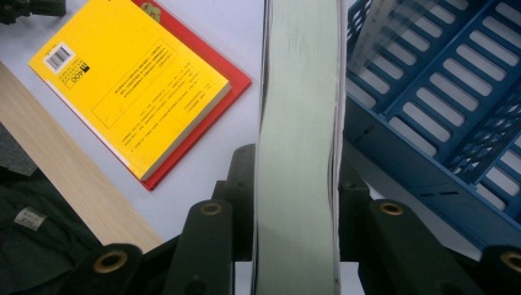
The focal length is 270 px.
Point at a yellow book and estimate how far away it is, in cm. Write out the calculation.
Location: (138, 86)
Opposite edges: (85, 123), (171, 34)
Apparent span = sqrt((171 - 85)**2 + (123 - 34)**2) = 124 px
True span ~ 14.5 cm
Depth = focal length * true span / apparent span = 270 * 14.5 / 124 = 31.6 cm
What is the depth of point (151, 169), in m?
0.294
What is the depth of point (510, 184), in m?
0.272
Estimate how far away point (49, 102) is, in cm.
34.8
